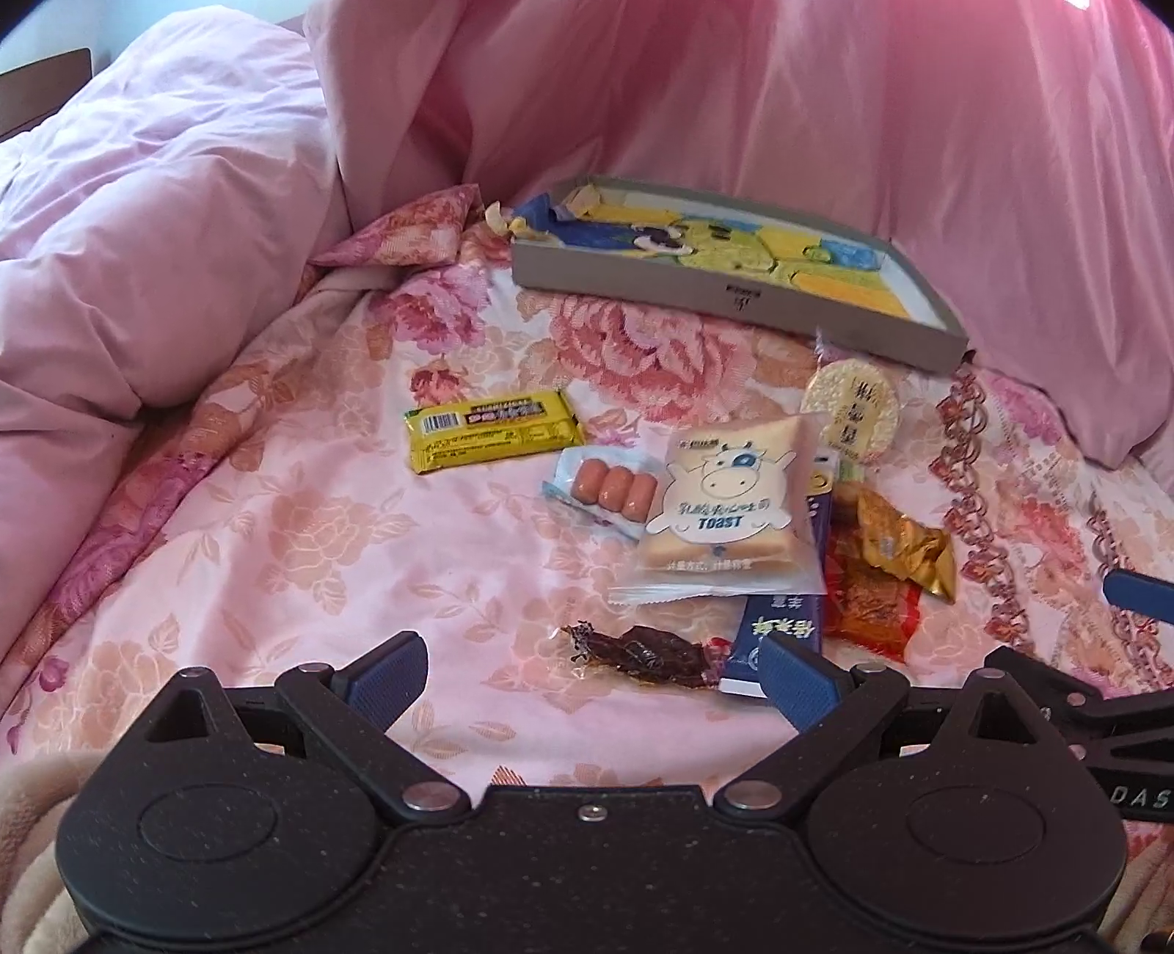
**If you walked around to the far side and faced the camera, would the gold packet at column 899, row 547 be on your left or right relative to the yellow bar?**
Left

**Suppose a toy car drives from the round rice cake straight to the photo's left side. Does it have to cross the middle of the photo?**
Yes

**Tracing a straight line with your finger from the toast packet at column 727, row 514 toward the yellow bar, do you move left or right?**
Left

